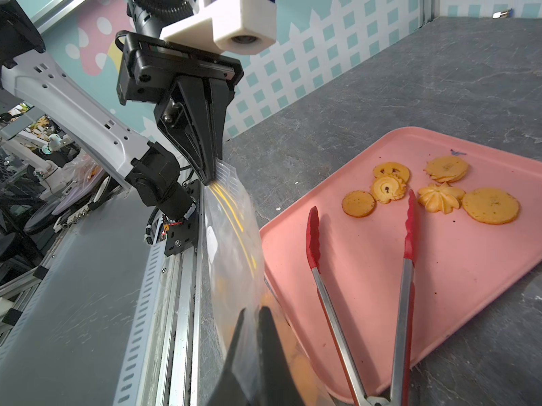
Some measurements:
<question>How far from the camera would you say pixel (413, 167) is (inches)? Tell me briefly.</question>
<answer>The estimated depth of pixel (413, 167) from the camera is 12.9 in.</answer>
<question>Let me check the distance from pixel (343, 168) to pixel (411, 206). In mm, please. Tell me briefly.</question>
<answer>The straight-line distance between pixel (343, 168) and pixel (411, 206) is 123 mm.</answer>
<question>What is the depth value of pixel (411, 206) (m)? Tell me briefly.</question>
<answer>Along the camera's viewing axis, pixel (411, 206) is 0.269 m out.</answer>
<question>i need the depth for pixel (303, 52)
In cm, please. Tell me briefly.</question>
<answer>The distance between the lens and pixel (303, 52) is 64.9 cm.</answer>
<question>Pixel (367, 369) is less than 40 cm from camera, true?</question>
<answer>Yes</answer>
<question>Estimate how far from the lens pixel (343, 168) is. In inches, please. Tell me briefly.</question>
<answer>From the lens, pixel (343, 168) is about 14.5 in away.</answer>
